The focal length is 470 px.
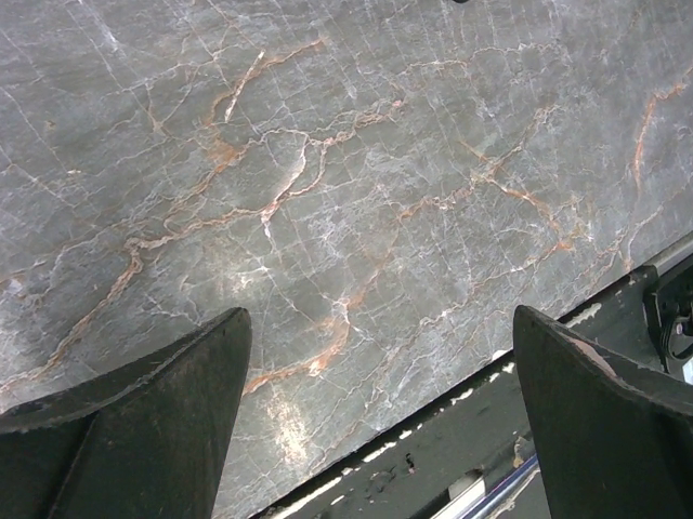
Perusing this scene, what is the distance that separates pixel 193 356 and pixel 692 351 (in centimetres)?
38.4

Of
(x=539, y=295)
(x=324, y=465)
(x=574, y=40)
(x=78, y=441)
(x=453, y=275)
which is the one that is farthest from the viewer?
(x=574, y=40)

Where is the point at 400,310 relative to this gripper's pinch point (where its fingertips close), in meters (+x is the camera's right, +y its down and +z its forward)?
(0.014, 0.005, 0.069)

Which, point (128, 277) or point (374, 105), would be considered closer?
point (128, 277)

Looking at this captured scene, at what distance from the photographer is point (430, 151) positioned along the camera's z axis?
0.748 ft

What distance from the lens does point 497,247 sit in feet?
0.820

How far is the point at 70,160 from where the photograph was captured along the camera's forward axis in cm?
15.6

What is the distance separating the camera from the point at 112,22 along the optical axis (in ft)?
0.532

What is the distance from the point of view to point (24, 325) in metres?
0.150

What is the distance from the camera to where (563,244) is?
27.8 centimetres

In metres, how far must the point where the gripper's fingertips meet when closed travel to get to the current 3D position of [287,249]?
0.059

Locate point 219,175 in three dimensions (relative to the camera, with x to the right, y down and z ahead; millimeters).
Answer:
(-47, -31, 179)

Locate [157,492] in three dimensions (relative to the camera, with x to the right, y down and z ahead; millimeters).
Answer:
(-35, 44, 91)

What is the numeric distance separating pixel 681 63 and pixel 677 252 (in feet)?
0.513

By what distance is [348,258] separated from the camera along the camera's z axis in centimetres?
20.5

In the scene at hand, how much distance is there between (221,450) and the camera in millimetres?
125

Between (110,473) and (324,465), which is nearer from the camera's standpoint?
(110,473)

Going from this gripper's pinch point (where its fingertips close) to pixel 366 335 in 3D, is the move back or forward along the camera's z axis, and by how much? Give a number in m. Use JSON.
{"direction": "forward", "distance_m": 0.060}

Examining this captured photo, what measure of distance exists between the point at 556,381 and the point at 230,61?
158mm

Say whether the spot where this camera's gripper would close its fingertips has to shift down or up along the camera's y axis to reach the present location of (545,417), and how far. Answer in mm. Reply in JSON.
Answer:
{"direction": "down", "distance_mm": 21}

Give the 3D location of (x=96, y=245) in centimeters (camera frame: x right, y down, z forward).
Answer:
(-8.1, -0.4, 15.9)

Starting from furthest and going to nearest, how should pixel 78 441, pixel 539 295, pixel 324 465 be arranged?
1. pixel 539 295
2. pixel 324 465
3. pixel 78 441

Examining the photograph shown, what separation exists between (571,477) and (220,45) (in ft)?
0.590

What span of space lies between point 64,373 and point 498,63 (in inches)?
9.70

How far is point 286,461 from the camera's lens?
19.0 centimetres

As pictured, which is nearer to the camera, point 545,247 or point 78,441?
point 78,441

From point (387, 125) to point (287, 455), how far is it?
0.149 m
